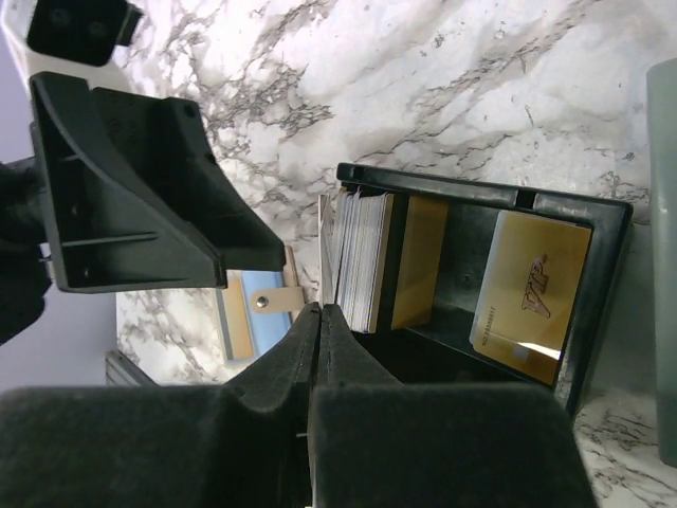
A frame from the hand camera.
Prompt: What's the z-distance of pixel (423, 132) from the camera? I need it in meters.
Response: 0.281

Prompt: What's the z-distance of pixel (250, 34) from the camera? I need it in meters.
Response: 0.413

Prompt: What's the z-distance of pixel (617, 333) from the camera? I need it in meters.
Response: 0.209

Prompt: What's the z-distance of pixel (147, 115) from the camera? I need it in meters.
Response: 0.234

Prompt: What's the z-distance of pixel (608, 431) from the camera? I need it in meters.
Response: 0.214

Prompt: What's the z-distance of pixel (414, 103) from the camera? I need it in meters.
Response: 0.285

